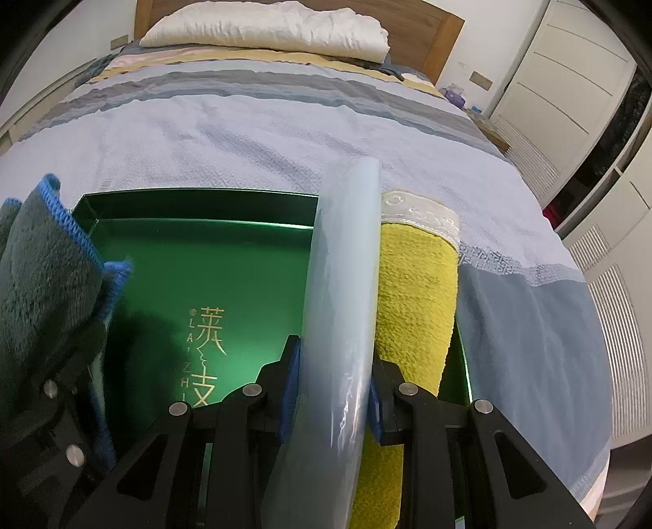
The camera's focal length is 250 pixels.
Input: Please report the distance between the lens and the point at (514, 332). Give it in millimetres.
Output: 224 mm.
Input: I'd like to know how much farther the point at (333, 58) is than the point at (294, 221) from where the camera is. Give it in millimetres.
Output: 506 mm.
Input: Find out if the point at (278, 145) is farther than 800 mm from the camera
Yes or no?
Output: No.
